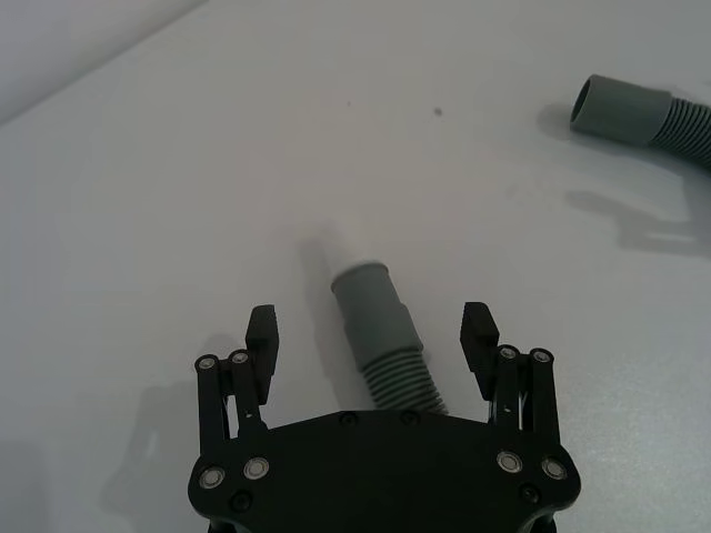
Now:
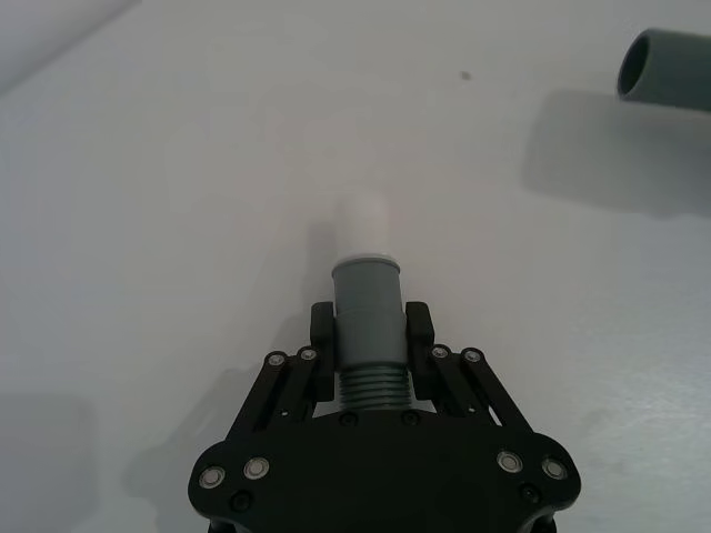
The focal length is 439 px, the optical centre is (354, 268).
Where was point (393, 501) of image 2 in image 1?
on the gripper
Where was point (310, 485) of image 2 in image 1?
on the gripper
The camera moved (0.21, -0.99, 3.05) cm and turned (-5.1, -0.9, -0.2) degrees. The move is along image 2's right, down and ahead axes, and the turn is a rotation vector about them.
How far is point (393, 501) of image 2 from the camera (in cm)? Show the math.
Same point in image 1: it moves with the camera, so can't triangulate
Depth ≈ 8.8 cm
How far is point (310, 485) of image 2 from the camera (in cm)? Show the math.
Same point in image 1: it moves with the camera, so can't triangulate
Depth ≈ 9.1 cm
